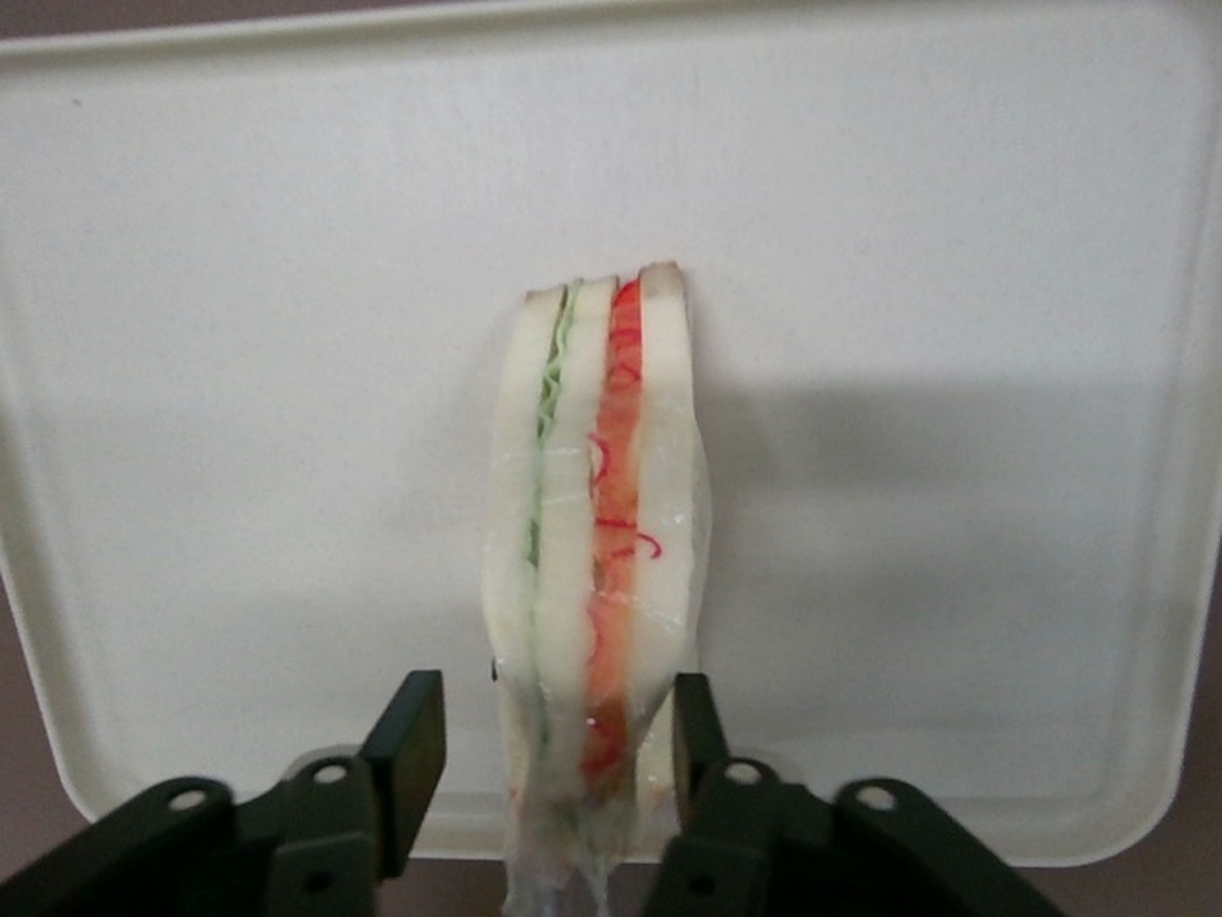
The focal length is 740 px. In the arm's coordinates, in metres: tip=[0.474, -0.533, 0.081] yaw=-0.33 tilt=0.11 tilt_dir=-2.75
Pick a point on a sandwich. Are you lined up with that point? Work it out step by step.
Sandwich: pixel (589, 610)
Spot straight below the gripper: (561, 705)
Offset right in the image: about 0.006 m
Offset up in the image: about 0.024 m
Image right, in the arm's axes = (cos(yaw), sin(yaw)) = (cos(-0.33), sin(-0.33)) = (0.946, -0.324)
Image up, in the arm's axes = (-sin(yaw), cos(yaw)) = (0.324, 0.946)
Move = offset right * image right + offset up * image up = 0.006 * (0.946, -0.324) + 0.024 * (0.324, 0.946) = (0.013, 0.021) m
Goal = tip + move = (0.474, -0.533) + (0.013, 0.021) = (0.487, -0.512) m
Length of the move = sqrt(0.013^2 + 0.021^2) = 0.025 m
Lined up (within 0.02 m)? 0.025 >= 0.02, so no
